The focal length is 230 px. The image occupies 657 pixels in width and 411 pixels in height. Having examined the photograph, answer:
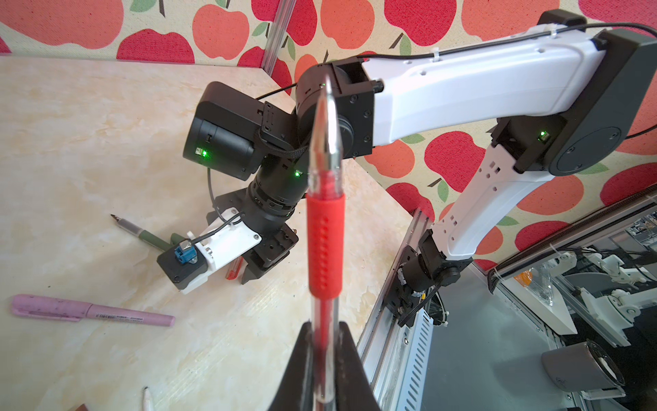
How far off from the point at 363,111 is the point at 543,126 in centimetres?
20.9

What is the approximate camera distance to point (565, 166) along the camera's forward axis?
25.1cm

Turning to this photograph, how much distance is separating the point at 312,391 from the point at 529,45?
0.29 metres

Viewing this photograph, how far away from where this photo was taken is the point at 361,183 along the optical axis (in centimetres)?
68.4

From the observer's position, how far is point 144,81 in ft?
1.61

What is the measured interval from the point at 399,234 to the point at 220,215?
0.49 m

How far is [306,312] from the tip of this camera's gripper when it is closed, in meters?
0.29

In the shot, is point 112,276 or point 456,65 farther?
point 112,276

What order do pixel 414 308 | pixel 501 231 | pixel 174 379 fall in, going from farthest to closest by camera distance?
pixel 501 231 → pixel 414 308 → pixel 174 379

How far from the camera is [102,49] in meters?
0.48

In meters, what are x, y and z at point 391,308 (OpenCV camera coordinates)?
(0.133, 0.196, 0.447)

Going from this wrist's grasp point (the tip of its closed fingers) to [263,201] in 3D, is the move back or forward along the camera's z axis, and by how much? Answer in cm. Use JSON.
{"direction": "forward", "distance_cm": 16.1}

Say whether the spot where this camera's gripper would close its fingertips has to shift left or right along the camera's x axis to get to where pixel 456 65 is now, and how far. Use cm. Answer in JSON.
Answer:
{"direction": "right", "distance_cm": 11.3}

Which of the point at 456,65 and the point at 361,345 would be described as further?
the point at 361,345

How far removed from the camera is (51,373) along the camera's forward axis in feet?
0.69

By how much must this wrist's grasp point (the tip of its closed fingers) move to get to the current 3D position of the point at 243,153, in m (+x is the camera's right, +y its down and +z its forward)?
(-0.071, -0.090, 0.113)

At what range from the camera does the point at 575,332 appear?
2.307ft

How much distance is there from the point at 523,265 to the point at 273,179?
0.78m

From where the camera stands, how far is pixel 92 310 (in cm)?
24.0

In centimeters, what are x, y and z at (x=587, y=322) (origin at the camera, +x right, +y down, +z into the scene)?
(105.7, 45.8, 92.0)

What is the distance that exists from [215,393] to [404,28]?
80.0cm

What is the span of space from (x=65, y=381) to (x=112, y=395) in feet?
0.14

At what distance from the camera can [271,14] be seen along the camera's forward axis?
2.462 feet

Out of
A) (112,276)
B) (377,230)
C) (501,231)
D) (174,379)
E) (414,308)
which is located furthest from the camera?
(501,231)

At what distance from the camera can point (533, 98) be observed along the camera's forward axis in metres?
0.21

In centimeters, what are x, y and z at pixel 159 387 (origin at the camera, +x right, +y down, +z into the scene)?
(-16.9, 18.1, 23.8)

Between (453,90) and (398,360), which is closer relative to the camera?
(453,90)
